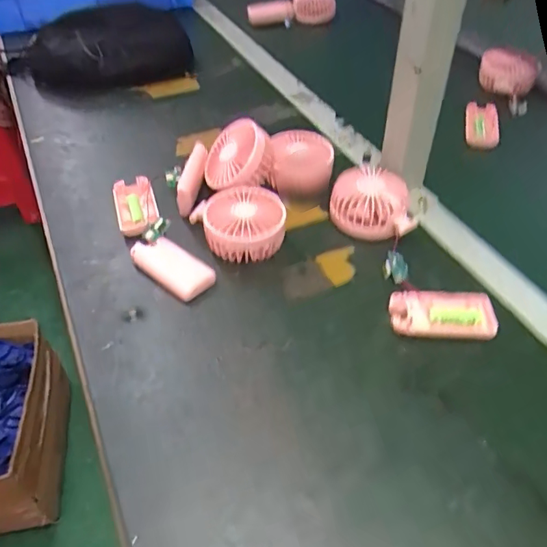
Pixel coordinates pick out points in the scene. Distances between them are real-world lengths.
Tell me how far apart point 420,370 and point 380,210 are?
19.2 cm

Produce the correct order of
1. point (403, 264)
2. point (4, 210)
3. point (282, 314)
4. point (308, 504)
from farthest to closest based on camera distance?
point (4, 210)
point (403, 264)
point (282, 314)
point (308, 504)

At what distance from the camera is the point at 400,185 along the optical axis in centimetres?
60.3

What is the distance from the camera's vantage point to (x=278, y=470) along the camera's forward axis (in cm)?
38.0

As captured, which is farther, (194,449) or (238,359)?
(238,359)

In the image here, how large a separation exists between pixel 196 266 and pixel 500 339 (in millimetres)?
296

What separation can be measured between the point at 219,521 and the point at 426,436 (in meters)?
0.17

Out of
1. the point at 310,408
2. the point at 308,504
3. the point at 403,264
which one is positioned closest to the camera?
the point at 308,504

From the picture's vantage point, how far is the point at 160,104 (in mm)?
819

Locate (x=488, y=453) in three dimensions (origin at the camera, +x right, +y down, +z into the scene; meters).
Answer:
(0.165, 0.138, 0.386)

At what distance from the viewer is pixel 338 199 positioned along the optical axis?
58.0cm

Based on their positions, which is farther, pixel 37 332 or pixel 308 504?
pixel 37 332

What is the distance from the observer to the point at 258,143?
58.7 centimetres

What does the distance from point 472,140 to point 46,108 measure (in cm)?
69.1

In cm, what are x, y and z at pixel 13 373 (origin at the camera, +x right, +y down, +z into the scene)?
(-52.9, 20.4, 102.3)

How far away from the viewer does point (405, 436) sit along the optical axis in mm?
398

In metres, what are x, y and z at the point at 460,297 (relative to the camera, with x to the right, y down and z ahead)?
(0.181, 0.023, 0.489)

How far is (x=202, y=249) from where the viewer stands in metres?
0.57

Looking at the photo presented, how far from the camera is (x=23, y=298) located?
5.050ft

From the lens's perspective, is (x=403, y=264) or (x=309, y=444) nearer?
(x=309, y=444)

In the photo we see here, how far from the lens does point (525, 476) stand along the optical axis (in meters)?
0.38

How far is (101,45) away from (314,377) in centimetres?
68.6

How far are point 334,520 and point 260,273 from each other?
0.848 ft
